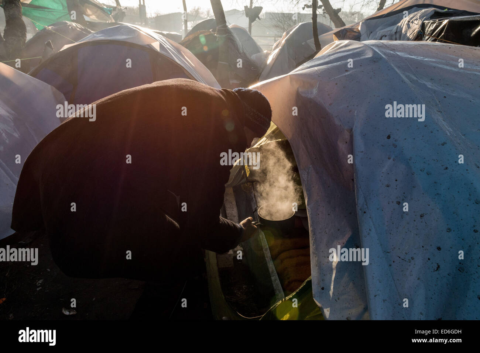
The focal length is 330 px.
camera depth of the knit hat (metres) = 1.60
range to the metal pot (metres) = 1.86
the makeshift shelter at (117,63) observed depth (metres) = 3.14
